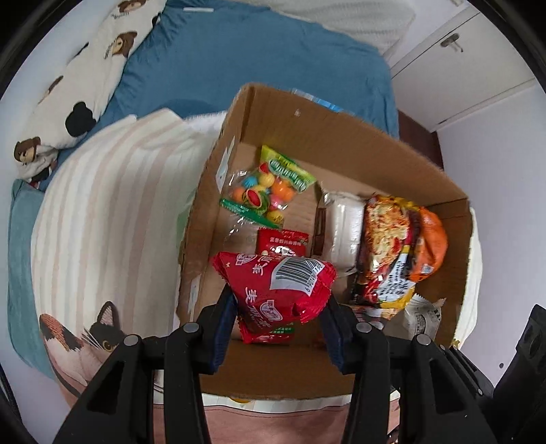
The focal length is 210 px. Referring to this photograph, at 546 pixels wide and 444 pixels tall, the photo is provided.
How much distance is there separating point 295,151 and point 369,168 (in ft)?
0.319

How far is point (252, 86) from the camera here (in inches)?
5.76

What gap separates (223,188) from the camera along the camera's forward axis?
8.62 inches

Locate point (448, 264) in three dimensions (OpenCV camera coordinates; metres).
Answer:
(0.265, 0.052, 0.233)

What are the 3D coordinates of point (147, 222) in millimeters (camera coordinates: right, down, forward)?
(-137, -8, 196)

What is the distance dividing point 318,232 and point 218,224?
121 millimetres

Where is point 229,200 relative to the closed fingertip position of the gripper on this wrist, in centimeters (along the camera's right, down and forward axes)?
(-4.8, -6.6, 9.0)

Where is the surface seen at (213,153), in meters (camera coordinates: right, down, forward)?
(-0.043, -0.053, 0.134)

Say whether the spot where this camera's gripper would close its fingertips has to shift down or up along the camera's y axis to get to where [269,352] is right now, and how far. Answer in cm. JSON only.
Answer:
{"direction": "down", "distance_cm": 10.6}

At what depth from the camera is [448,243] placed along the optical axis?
240 mm

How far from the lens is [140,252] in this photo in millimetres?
193

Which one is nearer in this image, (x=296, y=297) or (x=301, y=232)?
(x=296, y=297)

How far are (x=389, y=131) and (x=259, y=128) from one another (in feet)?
2.745

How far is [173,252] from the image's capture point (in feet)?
0.659

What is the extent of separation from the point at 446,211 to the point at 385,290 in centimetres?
16.7

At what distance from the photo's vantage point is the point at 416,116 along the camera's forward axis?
1675 mm

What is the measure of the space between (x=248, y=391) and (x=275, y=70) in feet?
3.374

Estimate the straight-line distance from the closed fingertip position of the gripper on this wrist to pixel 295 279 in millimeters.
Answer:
42

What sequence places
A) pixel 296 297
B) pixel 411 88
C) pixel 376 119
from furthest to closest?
1. pixel 411 88
2. pixel 376 119
3. pixel 296 297

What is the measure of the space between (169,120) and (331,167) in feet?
0.852

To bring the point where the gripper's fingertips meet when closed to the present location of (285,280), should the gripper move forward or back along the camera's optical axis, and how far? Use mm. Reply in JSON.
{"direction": "back", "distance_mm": 38}

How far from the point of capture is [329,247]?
9.40 inches

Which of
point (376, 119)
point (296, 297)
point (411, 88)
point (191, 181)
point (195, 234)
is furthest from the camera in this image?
point (411, 88)

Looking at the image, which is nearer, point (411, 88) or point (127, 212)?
point (127, 212)

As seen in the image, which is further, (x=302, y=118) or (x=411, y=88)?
(x=411, y=88)

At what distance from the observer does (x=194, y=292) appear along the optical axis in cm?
17.2

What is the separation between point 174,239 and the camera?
0.662 ft
